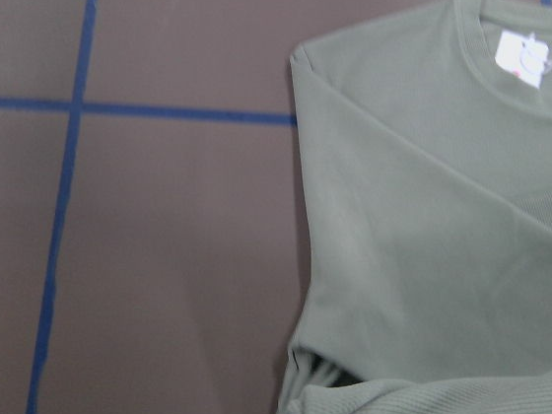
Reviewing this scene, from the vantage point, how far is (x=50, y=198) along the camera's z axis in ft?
1.217

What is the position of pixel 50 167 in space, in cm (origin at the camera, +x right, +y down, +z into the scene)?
(-18.5, -3.3, 37.6)

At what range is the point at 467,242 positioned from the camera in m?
0.348

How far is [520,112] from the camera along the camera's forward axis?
0.373 metres

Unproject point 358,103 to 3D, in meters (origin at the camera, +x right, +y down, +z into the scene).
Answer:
(0.068, -0.087, 0.382)

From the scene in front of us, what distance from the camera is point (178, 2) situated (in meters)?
0.405

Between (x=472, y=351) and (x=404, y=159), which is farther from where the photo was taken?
(x=404, y=159)

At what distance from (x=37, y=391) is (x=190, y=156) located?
0.214 meters

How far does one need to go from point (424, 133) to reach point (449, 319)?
147 millimetres

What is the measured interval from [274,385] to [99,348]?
13.6cm

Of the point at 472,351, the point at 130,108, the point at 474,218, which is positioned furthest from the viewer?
the point at 130,108

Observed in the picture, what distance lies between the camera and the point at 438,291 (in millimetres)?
330

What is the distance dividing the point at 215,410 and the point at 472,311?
0.650 feet

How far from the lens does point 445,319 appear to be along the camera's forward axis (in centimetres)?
32.8

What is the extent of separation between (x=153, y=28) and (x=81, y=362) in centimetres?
28.2

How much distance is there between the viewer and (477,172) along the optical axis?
36.4cm

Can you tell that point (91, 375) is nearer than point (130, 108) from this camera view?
Yes

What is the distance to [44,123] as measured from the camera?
38.3 cm

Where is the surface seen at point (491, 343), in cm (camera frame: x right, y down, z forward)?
(15.3, 9.7, 32.5)

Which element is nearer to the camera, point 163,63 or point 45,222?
point 45,222

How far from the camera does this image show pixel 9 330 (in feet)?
1.142

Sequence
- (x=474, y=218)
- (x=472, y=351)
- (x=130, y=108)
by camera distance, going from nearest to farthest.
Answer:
(x=472, y=351), (x=474, y=218), (x=130, y=108)

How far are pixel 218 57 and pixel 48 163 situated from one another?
0.166 meters
